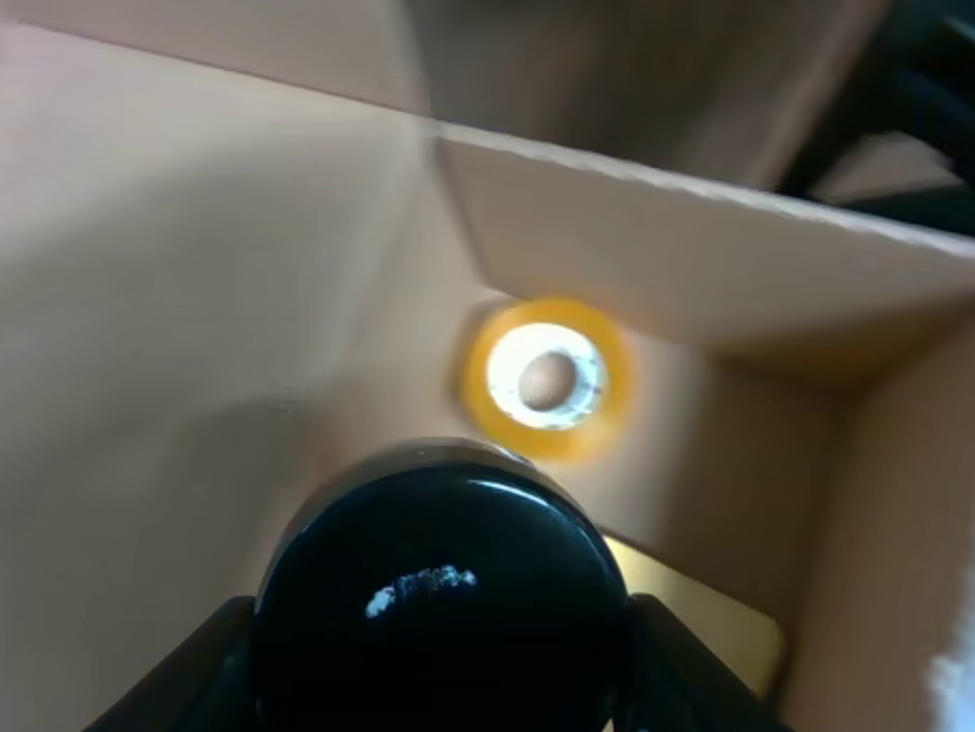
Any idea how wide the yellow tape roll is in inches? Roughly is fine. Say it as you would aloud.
Two inches

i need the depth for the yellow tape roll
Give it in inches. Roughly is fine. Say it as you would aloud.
Ten inches

